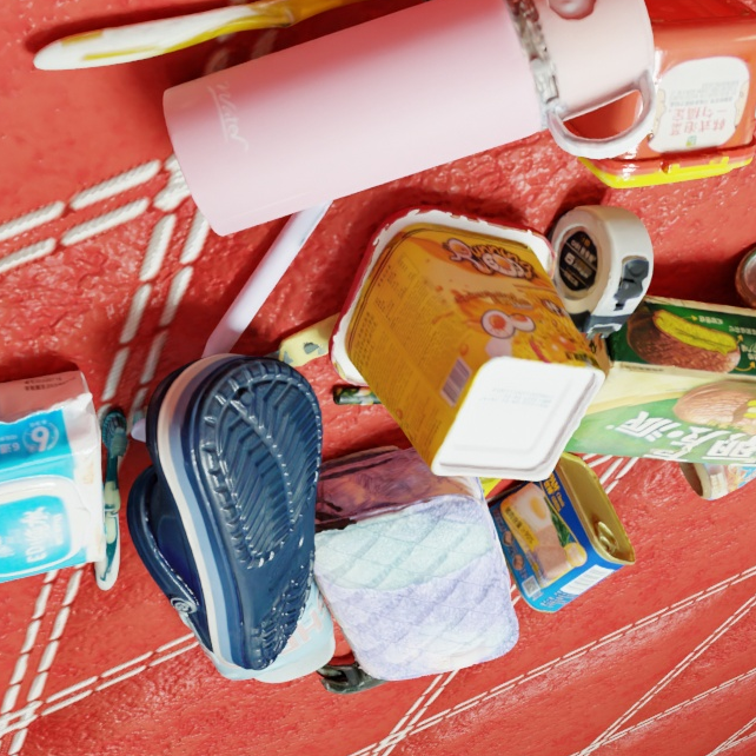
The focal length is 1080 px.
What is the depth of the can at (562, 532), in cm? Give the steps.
Endpoints: (525, 483), (591, 587)
Real size ≈ 9.8 cm
Size in pixels = √((591 - 525)² + (587 - 483)²) = 123 px
Depth = focal length · real size / size in pixels = 1080 · 9.8 / 123 = 86.0 cm
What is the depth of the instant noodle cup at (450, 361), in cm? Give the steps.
Endpoints: (330, 357), (596, 357)
Real size ≈ 14.2 cm
Size in pixels = 596 - 330 = 266 px
Depth = focal length · real size / size in pixels = 1080 · 14.2 / 266 = 57.7 cm
